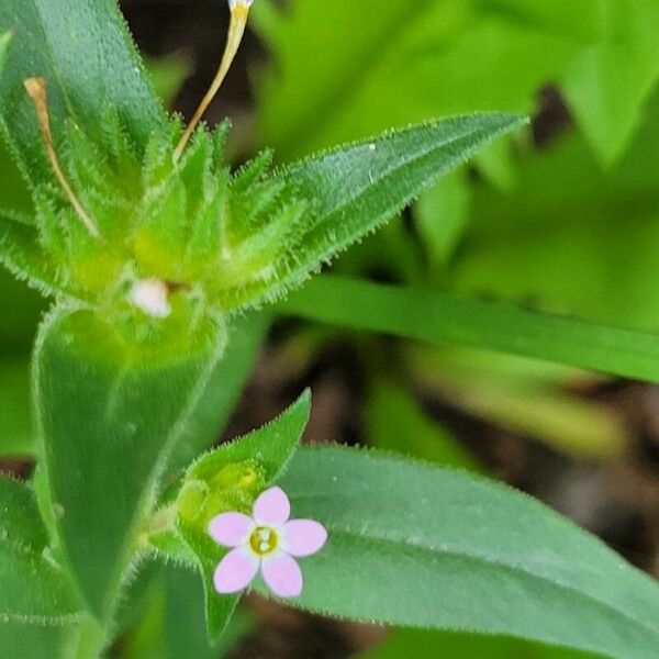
What depth does the camera see the pink flower near (265, 545) at?
1. 2 in 2. 1 in 3. 5 in

3

Range to the green leaf near (111, 434)?
1. 3 in 2. 5 in

2

